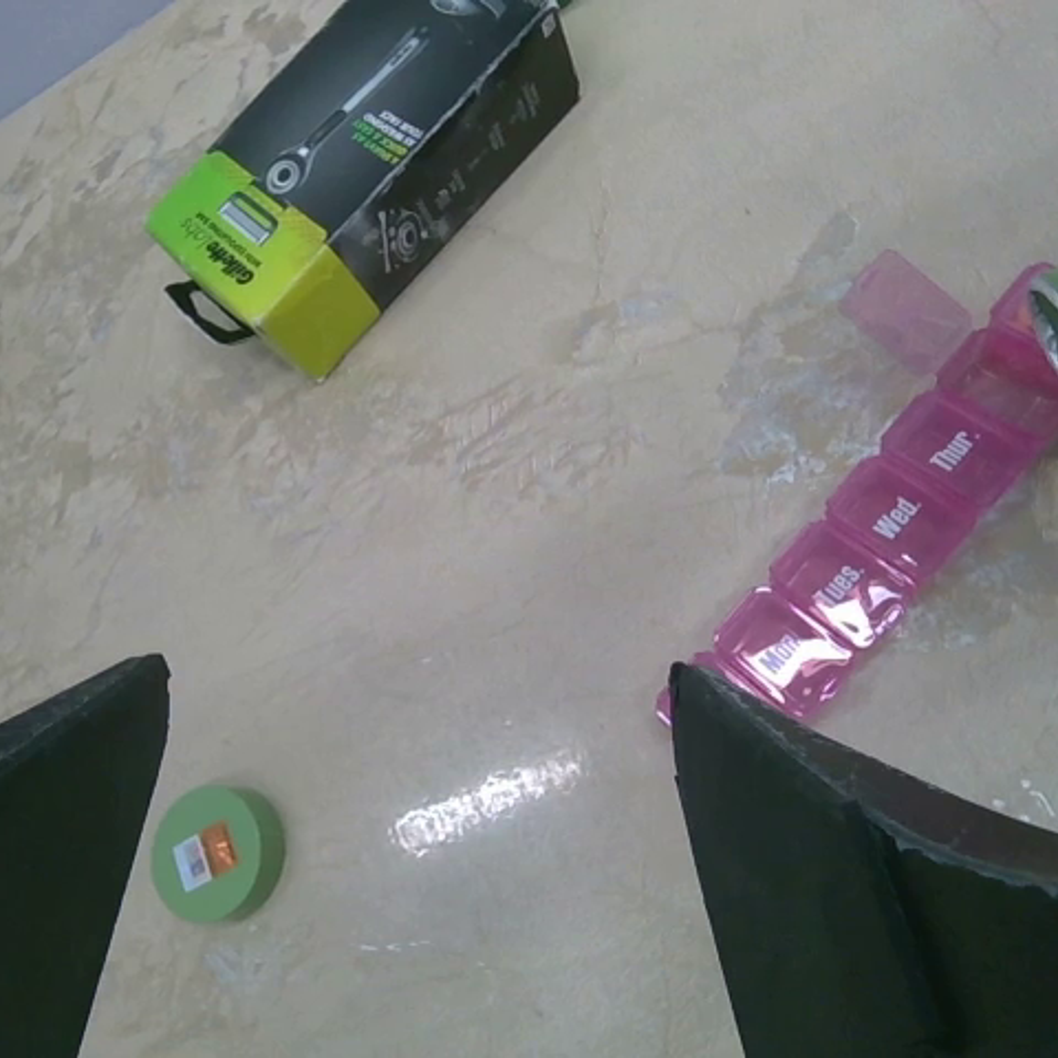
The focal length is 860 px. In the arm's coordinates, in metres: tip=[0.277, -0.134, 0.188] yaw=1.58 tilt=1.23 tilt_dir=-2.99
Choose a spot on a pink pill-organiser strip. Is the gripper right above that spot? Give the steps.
Pink pill-organiser strip: at (966, 439)
Where the gripper would land: (611, 769)
Error right in the image ≈ 0.125 m
Error up in the image ≈ 0.096 m
Image right, in the arm's axes = (cos(yaw), sin(yaw)) = (cos(1.58), sin(1.58)) = (-0.009, 1.000)
Image up, in the arm's axes = (-sin(yaw), cos(yaw)) = (-1.000, -0.009)
Move = error right × image right + error up × image up = 0.125 × (-0.009, 1.000) + 0.096 × (-1.000, -0.009) = (-0.097, 0.124) m
Target = tip + move = (0.277, -0.134) + (-0.097, 0.124) = (0.180, -0.010) m
Distance to move = √((-0.097)² + 0.124²) = 0.157 m
Lined up (within 0.02 m)? 0.157 ≥ 0.02, so no
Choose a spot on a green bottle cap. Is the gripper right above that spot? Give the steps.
Green bottle cap: at (217, 858)
Where the gripper would land: (611, 769)
Error right in the image ≈ -0.146 m
Error up in the image ≈ -0.030 m
Image right, in the arm's axes = (cos(yaw), sin(yaw)) = (cos(1.58), sin(1.58)) = (-0.009, 1.000)
Image up, in the arm's axes = (-sin(yaw), cos(yaw)) = (-1.000, -0.009)
Move = error right × image right + error up × image up = -0.146 × (-0.009, 1.000) + (-0.030) × (-1.000, -0.009) = (0.031, -0.146) m
Target = tip + move = (0.277, -0.134) + (0.031, -0.146) = (0.308, -0.280) m
Distance to move = √(0.031² + (-0.146)²) = 0.149 m
Lined up (within 0.02 m)? 0.149 ≥ 0.02, so no
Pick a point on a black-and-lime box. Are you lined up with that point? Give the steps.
Black-and-lime box: at (413, 104)
Where the gripper would land: (611, 769)
Error right in the image ≈ -0.055 m
Error up in the image ≈ 0.266 m
Image right, in the arm's axes = (cos(yaw), sin(yaw)) = (cos(1.58), sin(1.58)) = (-0.009, 1.000)
Image up, in the arm's axes = (-sin(yaw), cos(yaw)) = (-1.000, -0.009)
Move = error right × image right + error up × image up = -0.055 × (-0.009, 1.000) + 0.266 × (-1.000, -0.009) = (-0.266, -0.057) m
Target = tip + move = (0.277, -0.134) + (-0.266, -0.057) = (0.011, -0.191) m
Distance to move = √((-0.266)² + (-0.057)²) = 0.272 m
Lined up (within 0.02 m)? 0.272 ≥ 0.02, so no
